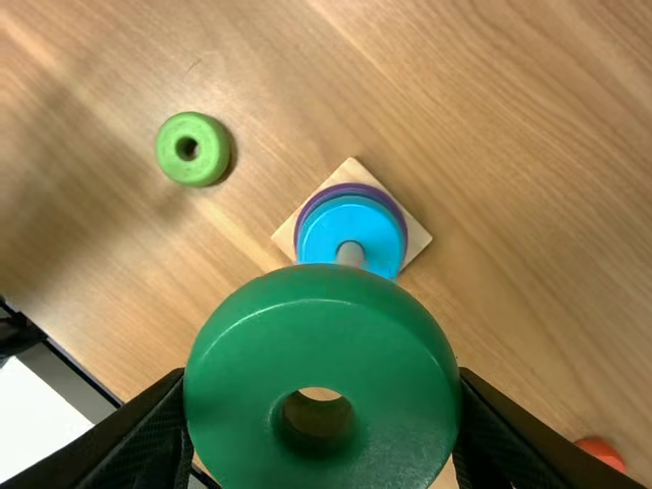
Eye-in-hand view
Pixel (210,250) — depth?
a. 20.5 inches b. 7.5 inches c. 12.4 inches
c
The peg near (348,254) — depth?
a. 27.3 inches b. 15.0 inches c. 8.2 inches d. 4.5 inches
c
Pixel (182,363) — depth?
a. 6.3 inches b. 9.1 inches c. 13.1 inches d. 18.8 inches
c
Pixel (477,342) — depth?
a. 22.3 inches b. 12.4 inches c. 6.8 inches
b
Pixel (611,93) — depth?
a. 6.3 inches b. 10.8 inches
b
Pixel (85,34) — depth?
a. 11.4 inches b. 37.1 inches c. 20.6 inches d. 6.4 inches
a
How far away from the viewer does pixel (164,257) sit?
a. 37.9 inches b. 21.8 inches c. 12.5 inches d. 7.2 inches
c
